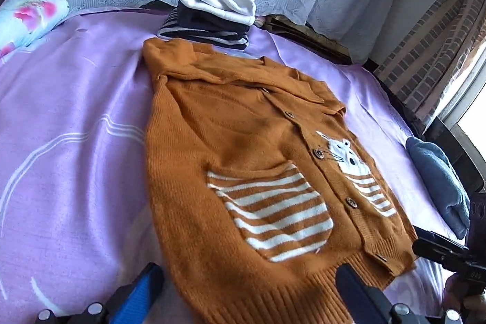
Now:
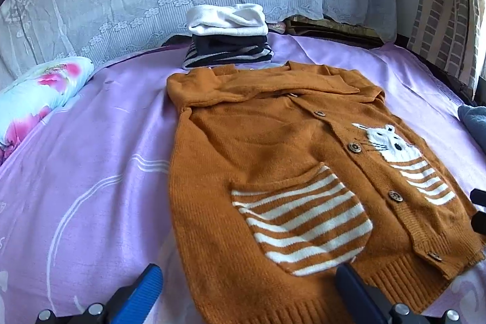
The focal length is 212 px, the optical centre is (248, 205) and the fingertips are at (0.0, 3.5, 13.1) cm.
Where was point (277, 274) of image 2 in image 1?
[258, 259]
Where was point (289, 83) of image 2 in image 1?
[265, 79]
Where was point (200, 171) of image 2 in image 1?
[177, 146]
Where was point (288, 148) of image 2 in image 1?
[261, 141]
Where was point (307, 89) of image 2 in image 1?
[279, 88]
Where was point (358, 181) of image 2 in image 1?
[320, 184]
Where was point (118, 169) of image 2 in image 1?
[82, 126]
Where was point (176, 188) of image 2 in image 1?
[155, 160]
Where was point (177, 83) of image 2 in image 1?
[155, 48]
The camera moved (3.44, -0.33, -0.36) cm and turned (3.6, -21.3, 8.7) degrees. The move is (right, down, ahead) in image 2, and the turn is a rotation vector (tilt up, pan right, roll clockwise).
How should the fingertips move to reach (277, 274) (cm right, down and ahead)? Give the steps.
Same point in image 1: (258, 259)
Lens distortion: small
Corrected for the turn = (258, 259) rotated by (-3.6, 21.3, -8.7) degrees = (354, 271)
Parallax in x = 354 - 277 = 77 px
Pixels from centre = 354 - 248 = 106 px
Depth = (focal length * move right - pixels from centre * move ahead) / parallax = (212 * 3.44 - 106 * (-0.36)) / 77 = (729.28 - (-38.16)) / 77 = 767.44 / 77 = 10.0 cm
Right of the camera ≈ 1.4 cm
Down from the camera ≈ 3.4 cm
From the fingertips = (right, down, depth) - fingertips = (1.4, 3.4, 10.0) - (0.0, 3.5, 13.1) = (1.4, -0.1, -3.1) cm
Between the fingers? maybe
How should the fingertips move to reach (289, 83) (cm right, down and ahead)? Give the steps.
Same point in image 1: (265, 79)
Lens distortion: too large to triangulate
Estimated depth ≈ 24.4 cm
Right of the camera ≈ 5.5 cm
Down from the camera ≈ -16.0 cm
From the fingertips = (right, down, depth) - fingertips = (5.5, -16.0, 24.4) - (0.0, 3.5, 13.1) = (5.5, -19.5, 11.3) cm
Between the fingers? no
